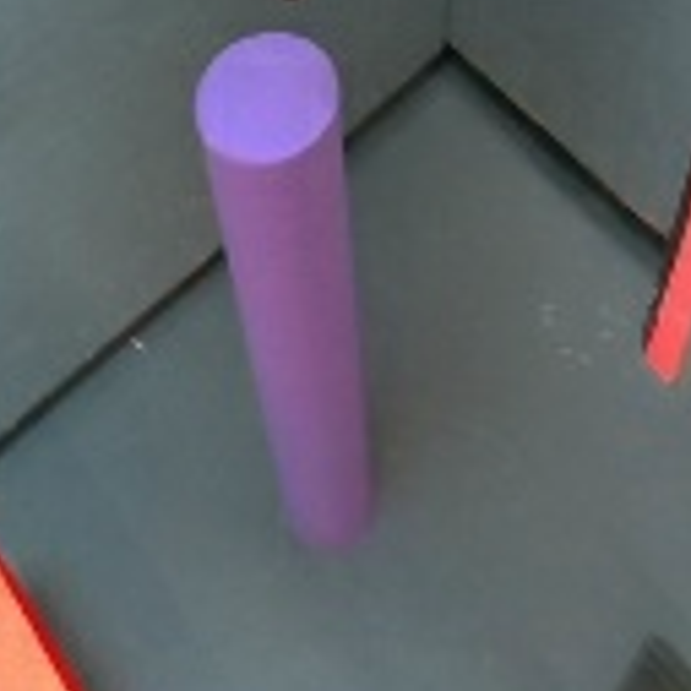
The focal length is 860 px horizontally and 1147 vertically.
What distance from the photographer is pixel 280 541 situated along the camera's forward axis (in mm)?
311

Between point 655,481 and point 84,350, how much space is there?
220 millimetres

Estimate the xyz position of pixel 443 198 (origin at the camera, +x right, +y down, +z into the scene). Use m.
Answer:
(0.044, -0.049, 0.374)

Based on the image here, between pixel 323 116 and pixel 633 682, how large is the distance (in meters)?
0.157

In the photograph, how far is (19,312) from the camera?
12.94 inches

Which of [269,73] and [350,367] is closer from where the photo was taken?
[269,73]

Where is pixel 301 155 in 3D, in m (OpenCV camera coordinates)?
(-0.009, -0.031, 0.187)

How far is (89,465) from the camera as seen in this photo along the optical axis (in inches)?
13.02

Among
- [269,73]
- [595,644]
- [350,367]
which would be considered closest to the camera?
[269,73]

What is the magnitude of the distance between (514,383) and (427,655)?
0.088 meters

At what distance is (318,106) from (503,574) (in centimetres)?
15.9

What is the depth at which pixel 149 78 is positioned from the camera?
0.344 metres

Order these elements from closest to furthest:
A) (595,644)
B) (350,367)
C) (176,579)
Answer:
(350,367), (595,644), (176,579)

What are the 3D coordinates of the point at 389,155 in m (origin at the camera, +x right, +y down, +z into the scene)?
(0.020, -0.066, 0.388)

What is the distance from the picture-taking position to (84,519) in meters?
0.321

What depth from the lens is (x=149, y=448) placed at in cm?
33.2

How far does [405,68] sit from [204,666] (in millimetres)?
216

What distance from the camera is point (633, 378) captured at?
327 mm

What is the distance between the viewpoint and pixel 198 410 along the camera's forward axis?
13.27 inches

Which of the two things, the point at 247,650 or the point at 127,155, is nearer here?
the point at 247,650

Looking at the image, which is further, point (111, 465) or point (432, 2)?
point (432, 2)

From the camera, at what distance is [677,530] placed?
299mm
